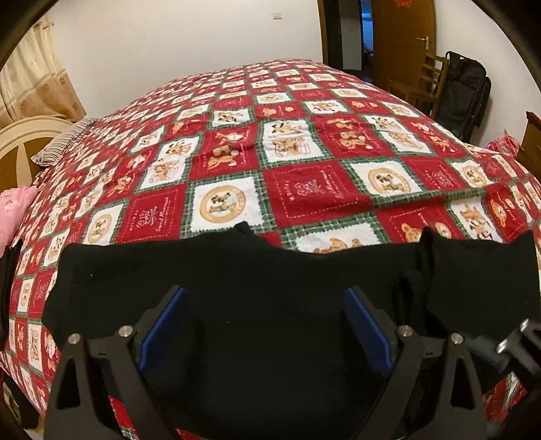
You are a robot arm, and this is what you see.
Measured from the camera, the farther of the spot at [283, 302] and the spot at [170, 237] is the spot at [170, 237].
Between the spot at [272, 197] and the spot at [331, 288], the more distant from the lens is the spot at [272, 197].
The range from the camera to the spot at [306, 337] is 119 mm.
Relative to the camera, the spot at [392, 299] sits at a depth of 123 mm.
The spot at [389, 292] is at a depth of 126 mm.
